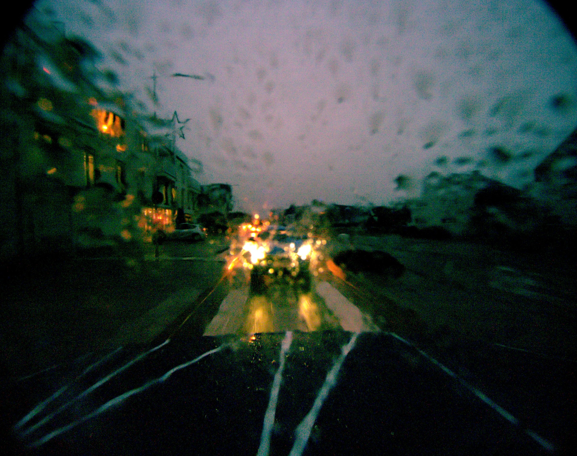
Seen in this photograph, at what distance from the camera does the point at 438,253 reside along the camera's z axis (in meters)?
10.3

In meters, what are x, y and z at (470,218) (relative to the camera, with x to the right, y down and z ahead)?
(24.20, -1.57, 27.06)

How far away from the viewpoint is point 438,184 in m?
31.4

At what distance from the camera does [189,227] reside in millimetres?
16923

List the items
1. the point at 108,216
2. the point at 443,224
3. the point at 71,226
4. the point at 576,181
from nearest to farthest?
1. the point at 71,226
2. the point at 108,216
3. the point at 576,181
4. the point at 443,224

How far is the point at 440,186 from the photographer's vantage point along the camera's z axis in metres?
31.0

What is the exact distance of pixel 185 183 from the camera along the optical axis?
27.5 metres

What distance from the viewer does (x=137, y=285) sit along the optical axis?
17.8ft

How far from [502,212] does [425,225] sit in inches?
353

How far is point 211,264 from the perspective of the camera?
811 centimetres

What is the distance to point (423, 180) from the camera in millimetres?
33289

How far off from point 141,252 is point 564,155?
1438 inches

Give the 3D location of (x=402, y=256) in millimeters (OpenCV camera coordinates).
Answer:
(5453, 1255, 9780)

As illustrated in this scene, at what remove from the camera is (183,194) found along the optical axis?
27.0m

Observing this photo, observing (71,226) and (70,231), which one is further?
(70,231)

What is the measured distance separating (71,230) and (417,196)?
41.3 meters

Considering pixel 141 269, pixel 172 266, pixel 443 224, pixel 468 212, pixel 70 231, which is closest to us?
pixel 141 269

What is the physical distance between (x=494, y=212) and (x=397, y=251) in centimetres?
2909

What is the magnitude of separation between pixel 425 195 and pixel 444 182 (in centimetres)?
354

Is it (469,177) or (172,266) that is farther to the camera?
(469,177)

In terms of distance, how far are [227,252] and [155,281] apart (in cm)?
597

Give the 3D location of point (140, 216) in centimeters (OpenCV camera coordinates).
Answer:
(-1218, -115, 1657)

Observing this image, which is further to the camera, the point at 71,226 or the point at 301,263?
the point at 71,226
